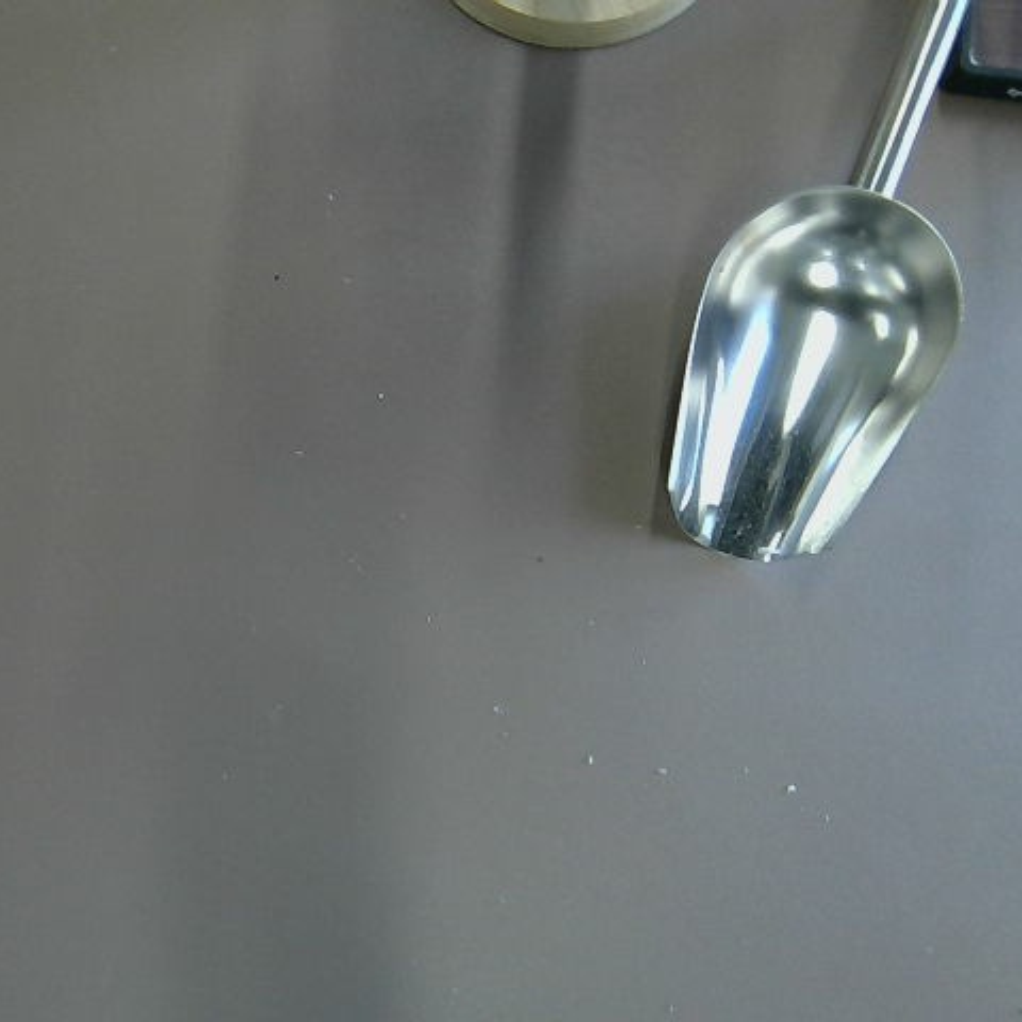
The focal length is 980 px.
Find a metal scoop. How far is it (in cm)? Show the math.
Location: (829, 309)
Edges: (749, 221), (952, 343)
Apparent size = √((952 - 749)² + (343 - 221)²) = 237 px
True size ≈ 8.7 cm
Distance from the camera = focal length × true size / apparent size = 980 × 8.7 / 237 = 36.0 cm
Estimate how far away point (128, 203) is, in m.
0.421
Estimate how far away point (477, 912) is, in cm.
38.6
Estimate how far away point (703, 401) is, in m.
0.379
